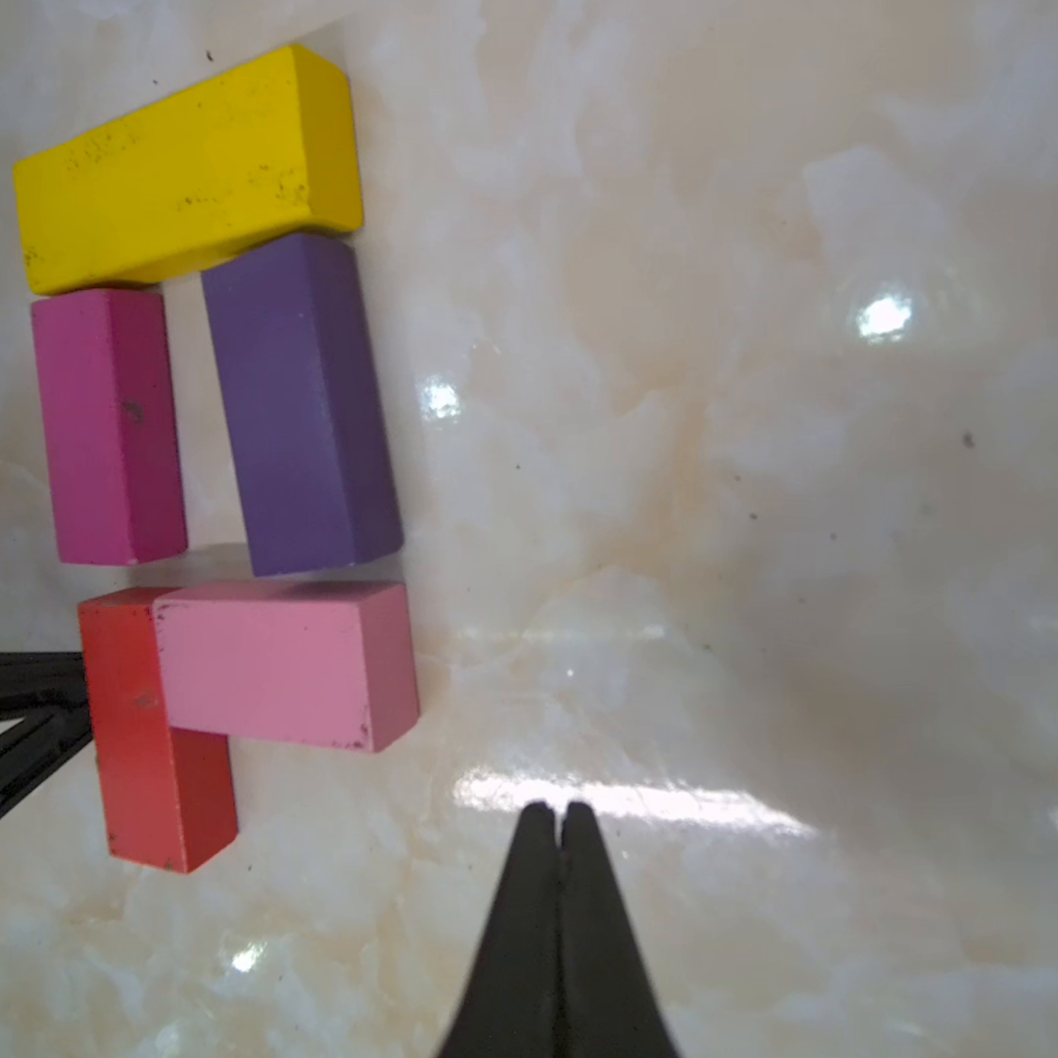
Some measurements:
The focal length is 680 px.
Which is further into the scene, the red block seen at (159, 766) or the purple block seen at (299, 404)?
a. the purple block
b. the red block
b.
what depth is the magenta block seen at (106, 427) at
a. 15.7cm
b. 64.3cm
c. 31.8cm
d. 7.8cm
a.
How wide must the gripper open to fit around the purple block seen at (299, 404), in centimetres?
3.2cm
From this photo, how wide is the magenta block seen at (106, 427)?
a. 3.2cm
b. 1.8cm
a.
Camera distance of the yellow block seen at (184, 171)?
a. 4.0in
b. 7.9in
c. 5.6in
c.
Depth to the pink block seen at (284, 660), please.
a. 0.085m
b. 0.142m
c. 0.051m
b.
